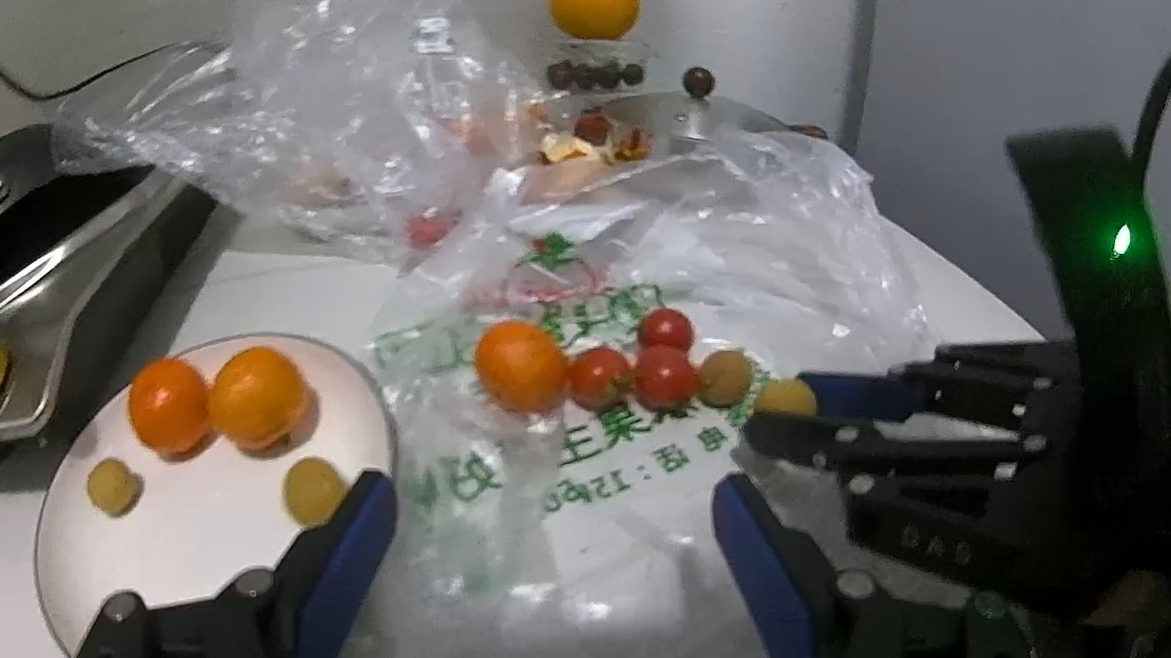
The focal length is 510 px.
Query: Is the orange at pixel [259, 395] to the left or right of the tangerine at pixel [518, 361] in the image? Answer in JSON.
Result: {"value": "left"}
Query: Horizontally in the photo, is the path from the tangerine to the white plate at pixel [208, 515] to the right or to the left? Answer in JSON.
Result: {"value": "left"}
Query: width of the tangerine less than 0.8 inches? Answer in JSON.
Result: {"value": false}
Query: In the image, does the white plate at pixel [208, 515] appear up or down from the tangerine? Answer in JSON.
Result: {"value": "down"}
